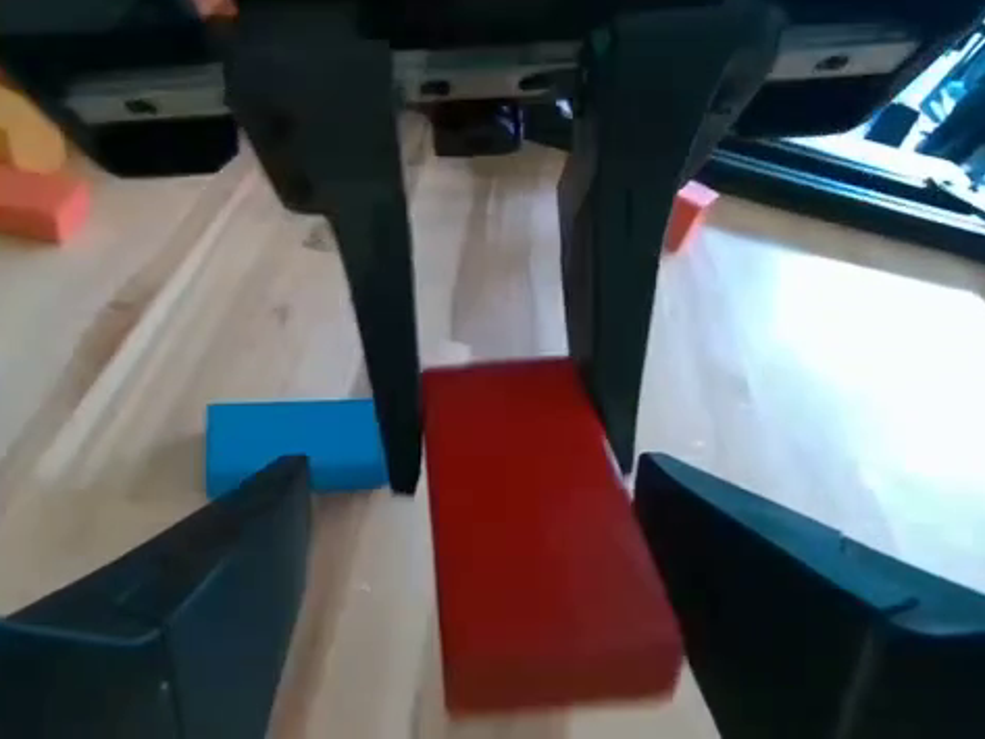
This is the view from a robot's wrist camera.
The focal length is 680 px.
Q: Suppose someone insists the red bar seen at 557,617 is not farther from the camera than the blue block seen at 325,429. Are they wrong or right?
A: right
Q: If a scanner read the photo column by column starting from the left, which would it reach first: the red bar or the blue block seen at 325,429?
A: the blue block
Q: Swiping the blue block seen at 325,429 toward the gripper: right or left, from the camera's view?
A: right
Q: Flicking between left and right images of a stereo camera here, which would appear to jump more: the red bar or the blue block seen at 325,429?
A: the red bar
